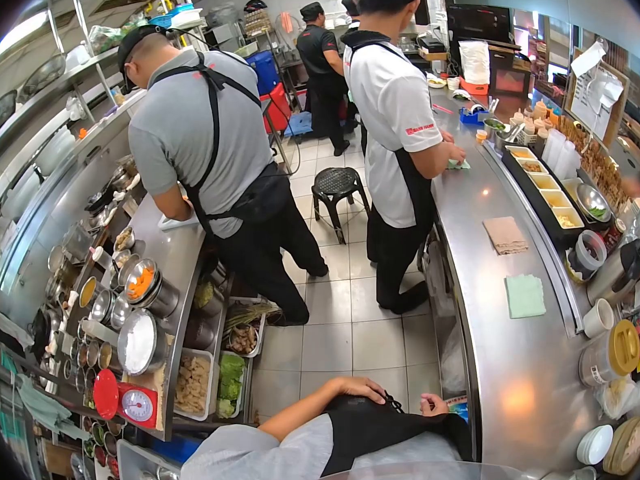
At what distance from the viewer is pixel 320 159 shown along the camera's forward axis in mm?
2786

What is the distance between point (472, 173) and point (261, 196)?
82.2 cm

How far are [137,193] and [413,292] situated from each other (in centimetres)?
263.8

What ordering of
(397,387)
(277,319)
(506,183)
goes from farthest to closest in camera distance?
1. (277,319)
2. (397,387)
3. (506,183)

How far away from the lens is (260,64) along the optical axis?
2350 millimetres

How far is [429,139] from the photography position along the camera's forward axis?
52.6 centimetres

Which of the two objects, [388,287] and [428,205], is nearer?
[428,205]

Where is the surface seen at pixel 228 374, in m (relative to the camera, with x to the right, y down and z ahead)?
(-0.462, 0.673, 1.062)

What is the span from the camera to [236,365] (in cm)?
112.4

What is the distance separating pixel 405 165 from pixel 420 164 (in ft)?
0.44

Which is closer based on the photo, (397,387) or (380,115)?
(380,115)

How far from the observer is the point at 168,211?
2.188 ft

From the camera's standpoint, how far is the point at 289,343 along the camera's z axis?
1479 millimetres

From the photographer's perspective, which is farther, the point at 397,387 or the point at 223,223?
the point at 397,387

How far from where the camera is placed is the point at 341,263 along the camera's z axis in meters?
1.80

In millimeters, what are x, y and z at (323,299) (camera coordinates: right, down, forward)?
(23, 397, 1650)

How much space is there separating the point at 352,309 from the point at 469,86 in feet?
5.80

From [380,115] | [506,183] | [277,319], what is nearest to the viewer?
[380,115]

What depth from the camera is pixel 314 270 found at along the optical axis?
1.72m

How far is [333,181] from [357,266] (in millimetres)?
614

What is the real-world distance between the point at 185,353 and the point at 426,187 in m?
1.22

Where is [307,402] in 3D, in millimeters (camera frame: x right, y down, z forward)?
(-27, 323, 420)

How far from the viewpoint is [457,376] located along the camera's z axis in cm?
93.7
